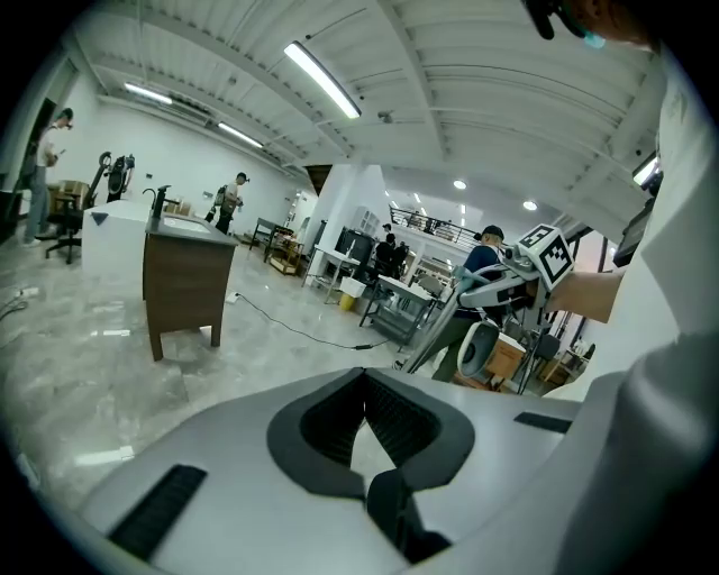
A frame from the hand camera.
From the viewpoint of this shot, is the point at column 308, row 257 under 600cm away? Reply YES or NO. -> YES
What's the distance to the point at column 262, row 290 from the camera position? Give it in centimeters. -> 210.6cm
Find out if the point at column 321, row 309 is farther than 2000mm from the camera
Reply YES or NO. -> YES
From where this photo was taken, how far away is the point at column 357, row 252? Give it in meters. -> 3.370m
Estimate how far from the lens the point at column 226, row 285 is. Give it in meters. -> 0.866m
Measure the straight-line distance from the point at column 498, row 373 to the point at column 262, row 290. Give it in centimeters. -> 304.6cm
